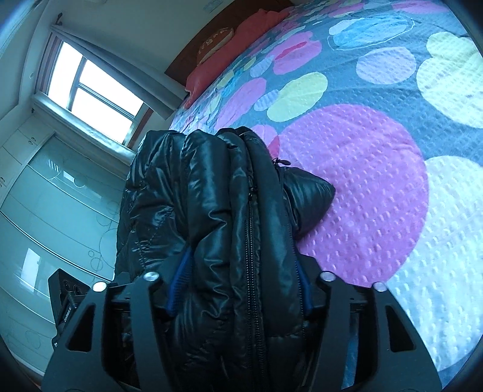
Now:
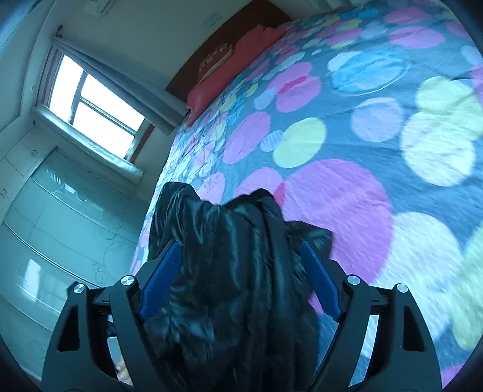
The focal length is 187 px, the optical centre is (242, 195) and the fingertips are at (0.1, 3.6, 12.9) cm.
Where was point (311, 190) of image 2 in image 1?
[313, 140]
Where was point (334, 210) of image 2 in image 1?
[345, 160]
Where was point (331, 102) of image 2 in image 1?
[333, 57]
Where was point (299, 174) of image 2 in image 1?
[297, 125]
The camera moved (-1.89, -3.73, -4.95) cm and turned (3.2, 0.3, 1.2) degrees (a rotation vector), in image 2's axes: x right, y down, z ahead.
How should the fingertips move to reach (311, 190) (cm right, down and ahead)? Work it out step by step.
In image 1: (313, 140)
Lens distortion: too large to triangulate
Depth by eye ≈ 21.0 cm
Right of the camera ≈ 8.2 cm
Down from the camera ≈ -0.6 cm
From the fingertips = (right, down, depth) - fingertips = (8.2, -0.6, 21.0) - (0.1, 3.6, 12.9) = (8.1, -4.2, 8.1) cm
If I closed now, would that point be between the fingertips? no
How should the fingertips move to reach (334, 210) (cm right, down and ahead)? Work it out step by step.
In image 1: (345, 160)
Lens distortion: too large to triangulate
Depth by eye ≈ 17.5 cm
Right of the camera ≈ 9.6 cm
Down from the camera ≈ 1.6 cm
From the fingertips = (right, down, depth) - fingertips = (9.6, 1.6, 17.5) - (0.1, 3.6, 12.9) = (9.5, -2.0, 4.6) cm
If I closed now, would that point be between the fingertips? no
